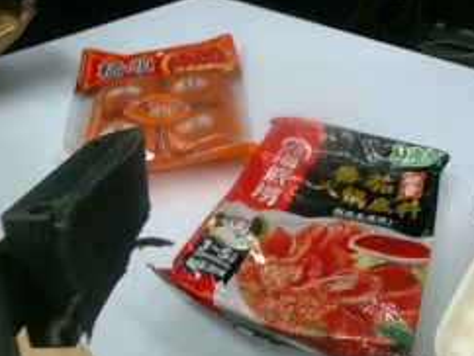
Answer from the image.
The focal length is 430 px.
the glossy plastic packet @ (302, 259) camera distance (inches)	10.3
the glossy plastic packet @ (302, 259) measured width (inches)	5.4
